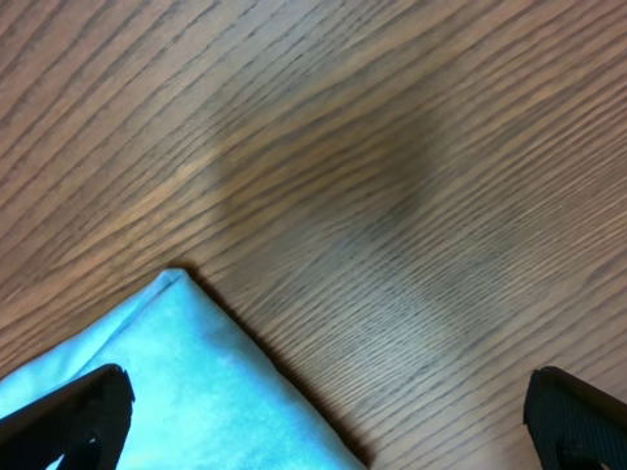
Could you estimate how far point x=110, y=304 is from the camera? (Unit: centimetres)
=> ~22.7cm.
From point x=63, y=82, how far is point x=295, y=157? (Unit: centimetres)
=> ~10.8cm.
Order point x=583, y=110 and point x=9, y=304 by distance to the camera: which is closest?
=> Point x=583, y=110.
